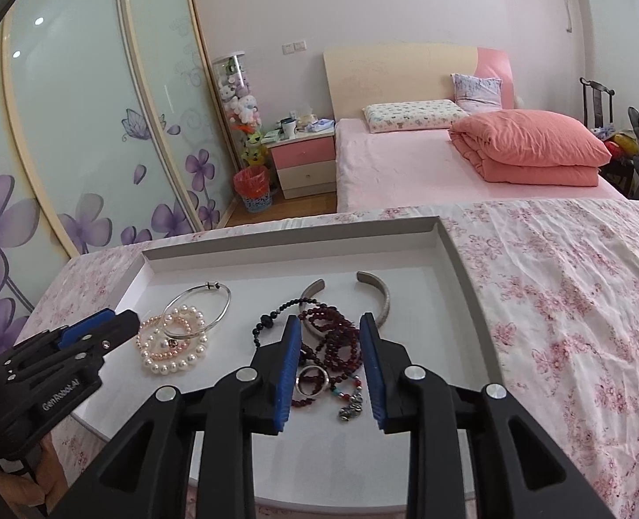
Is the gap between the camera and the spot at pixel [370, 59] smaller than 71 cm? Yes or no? No.
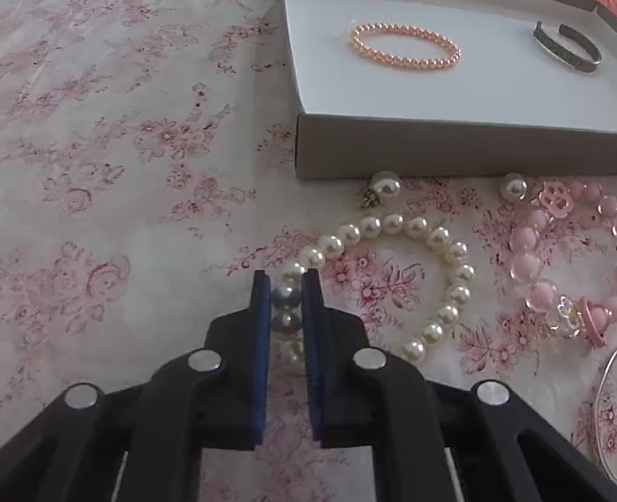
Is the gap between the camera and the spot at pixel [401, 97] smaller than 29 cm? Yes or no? Yes.
